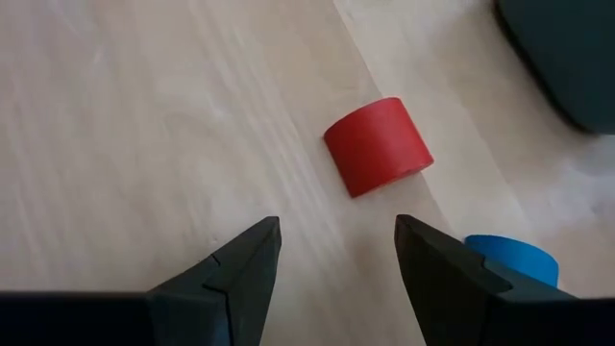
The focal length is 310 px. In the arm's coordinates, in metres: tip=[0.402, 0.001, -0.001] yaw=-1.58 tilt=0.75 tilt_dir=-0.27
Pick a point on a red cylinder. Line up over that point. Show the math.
Red cylinder: pixel (377, 147)
Spot straight below the gripper: (331, 231)
Gap right in the image ≈ 0.014 m
Gap up in the image ≈ 0.029 m
Image right, in the arm's axes = (cos(yaw), sin(yaw)) = (cos(-1.58), sin(-1.58)) = (-0.009, -1.000)
Image up, in the arm's axes = (-sin(yaw), cos(yaw)) = (1.000, -0.009)
Move = gap right · image right + gap up · image up = 0.014 · (-0.009, -1.000) + 0.029 · (1.000, -0.009) = (0.029, -0.014) m
New position = tip + move = (0.402, 0.001) + (0.029, -0.014) = (0.431, -0.013) m
Distance to move = √(0.029² + (-0.014)²) = 0.032 m
Lined up to begin with (within 0.02 m)? 0.032 ≥ 0.02, so no
